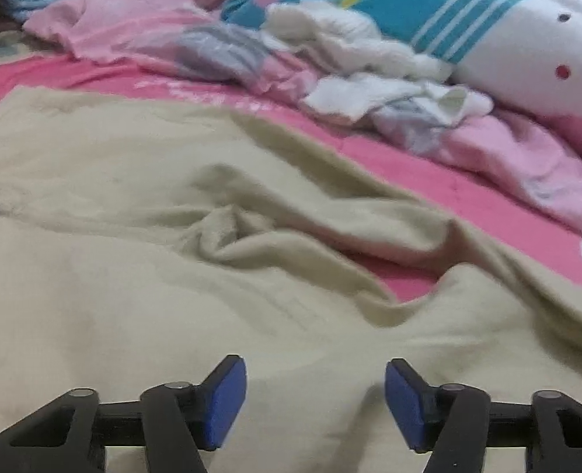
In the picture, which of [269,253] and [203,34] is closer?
[269,253]

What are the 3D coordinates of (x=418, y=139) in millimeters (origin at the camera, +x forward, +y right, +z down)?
(511, 153, -119)

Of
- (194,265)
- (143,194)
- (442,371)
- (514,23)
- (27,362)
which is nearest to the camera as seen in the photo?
(27,362)

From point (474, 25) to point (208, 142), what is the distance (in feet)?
1.367

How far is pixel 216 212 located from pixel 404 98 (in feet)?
1.253

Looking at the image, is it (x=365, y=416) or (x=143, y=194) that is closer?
(x=365, y=416)

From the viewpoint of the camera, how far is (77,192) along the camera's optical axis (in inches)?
10.24

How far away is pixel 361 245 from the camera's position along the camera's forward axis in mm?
267

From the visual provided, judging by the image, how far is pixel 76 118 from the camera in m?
0.364

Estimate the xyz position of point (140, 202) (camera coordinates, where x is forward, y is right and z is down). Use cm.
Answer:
(25.3, -9.0, -2.1)

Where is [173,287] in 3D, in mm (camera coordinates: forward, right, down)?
(212, -59, 25)

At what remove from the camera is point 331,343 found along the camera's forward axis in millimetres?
210

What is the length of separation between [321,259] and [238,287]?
49 mm

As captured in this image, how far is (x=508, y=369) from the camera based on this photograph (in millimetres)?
224

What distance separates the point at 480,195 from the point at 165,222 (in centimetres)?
34.6

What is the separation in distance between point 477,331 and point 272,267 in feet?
0.382

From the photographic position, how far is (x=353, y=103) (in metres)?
0.509

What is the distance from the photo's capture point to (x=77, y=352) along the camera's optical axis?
16.9cm

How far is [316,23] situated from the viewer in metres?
0.545

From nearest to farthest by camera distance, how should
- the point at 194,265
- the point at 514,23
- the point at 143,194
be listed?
the point at 194,265
the point at 143,194
the point at 514,23

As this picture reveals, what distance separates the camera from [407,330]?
7.85 inches

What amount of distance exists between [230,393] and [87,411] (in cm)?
4.5

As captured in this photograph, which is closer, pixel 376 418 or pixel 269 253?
pixel 376 418
